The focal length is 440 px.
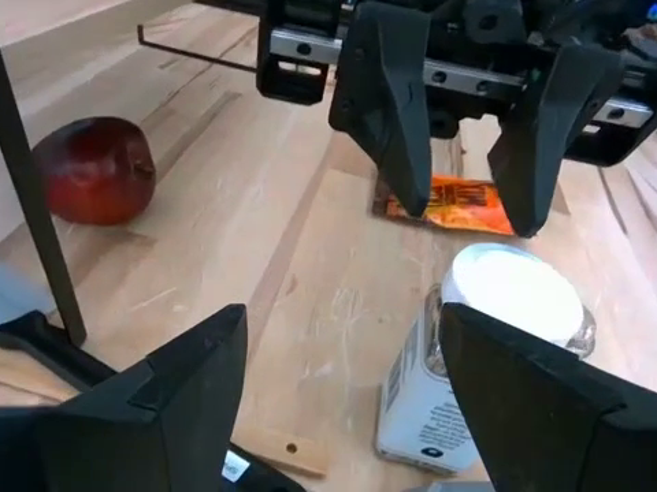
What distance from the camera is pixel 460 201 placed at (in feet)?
1.193

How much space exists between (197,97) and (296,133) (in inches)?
4.47

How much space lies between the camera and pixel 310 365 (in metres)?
0.239

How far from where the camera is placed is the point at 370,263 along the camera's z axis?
31.0cm

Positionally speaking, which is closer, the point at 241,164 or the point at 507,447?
the point at 507,447

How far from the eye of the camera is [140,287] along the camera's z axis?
0.255m

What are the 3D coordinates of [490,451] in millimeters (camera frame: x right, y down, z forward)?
(31, 39, 85)

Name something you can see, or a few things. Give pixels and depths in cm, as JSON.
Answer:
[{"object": "red apple", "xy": [99, 172], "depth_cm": 25.0}, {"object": "black leg", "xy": [25, 178], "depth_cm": 15.1}, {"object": "white-capped jar", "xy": [512, 290], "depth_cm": 15.4}]

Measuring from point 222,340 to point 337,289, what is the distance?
8.05 inches

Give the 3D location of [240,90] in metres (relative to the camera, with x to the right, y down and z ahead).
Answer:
(-0.097, -0.170, 0.480)

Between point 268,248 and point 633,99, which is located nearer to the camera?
point 633,99

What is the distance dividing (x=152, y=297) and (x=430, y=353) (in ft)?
0.540

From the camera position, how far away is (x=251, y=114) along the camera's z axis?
44.3cm

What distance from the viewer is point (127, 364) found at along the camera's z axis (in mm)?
217

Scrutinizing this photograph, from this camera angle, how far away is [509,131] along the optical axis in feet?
0.648

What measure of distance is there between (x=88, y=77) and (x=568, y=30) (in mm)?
440

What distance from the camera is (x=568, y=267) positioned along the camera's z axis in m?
0.349

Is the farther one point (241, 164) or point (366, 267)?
point (241, 164)
